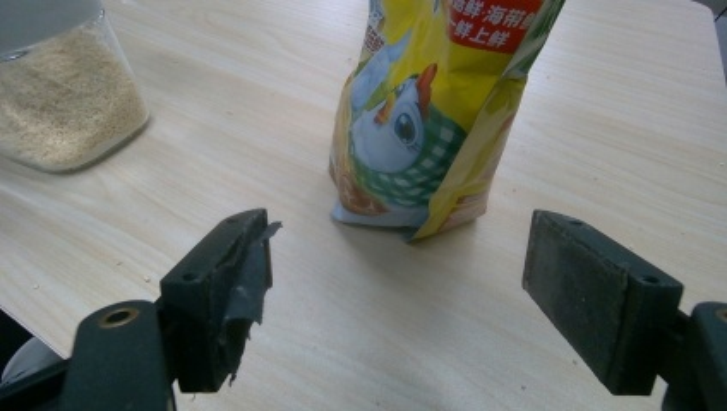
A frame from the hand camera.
[request] The pouch at pixel <432, 112> from pixel <71, 98>, distance? Use inches. Just the number.
[reply] 7
[request] What is the distance between the camera and the pouch at pixel <432, 112>? Use inches. Just the number.
[reply] 4
[request] How far into the scene is pixel <71, 98>, counting from the camera? Use inches. Just the number.
[reply] 7
[request] depth of pixel <647, 29>
Use inches. Just the number.
[reply] 13
[request] Report the depth value at pixel <434, 295>. Use inches. Just the number.
[reply] 6
